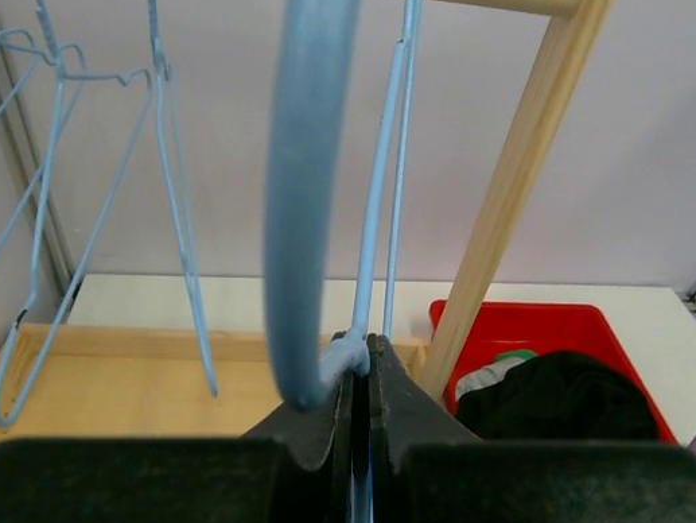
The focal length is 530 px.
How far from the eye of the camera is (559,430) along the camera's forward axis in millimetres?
601

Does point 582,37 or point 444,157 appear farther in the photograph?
point 444,157

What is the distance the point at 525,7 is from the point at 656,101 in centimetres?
54.9

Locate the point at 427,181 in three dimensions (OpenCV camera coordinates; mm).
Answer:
(124, -124, 818)

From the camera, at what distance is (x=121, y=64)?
66.8 centimetres

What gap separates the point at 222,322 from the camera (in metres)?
0.827

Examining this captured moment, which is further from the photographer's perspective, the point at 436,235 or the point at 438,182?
the point at 436,235

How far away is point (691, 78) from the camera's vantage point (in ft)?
2.421

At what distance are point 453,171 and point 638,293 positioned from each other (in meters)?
0.498

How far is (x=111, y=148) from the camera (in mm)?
742

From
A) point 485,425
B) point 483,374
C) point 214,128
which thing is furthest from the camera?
point 214,128

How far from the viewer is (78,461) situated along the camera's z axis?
0.033 m

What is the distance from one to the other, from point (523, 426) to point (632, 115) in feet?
1.647

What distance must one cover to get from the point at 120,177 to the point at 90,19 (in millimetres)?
210

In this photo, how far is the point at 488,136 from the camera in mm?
776

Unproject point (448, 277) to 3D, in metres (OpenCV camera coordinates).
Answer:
(0.186, 0.029, 0.960)

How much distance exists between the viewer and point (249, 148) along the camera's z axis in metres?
0.757

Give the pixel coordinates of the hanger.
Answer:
[303, 151]
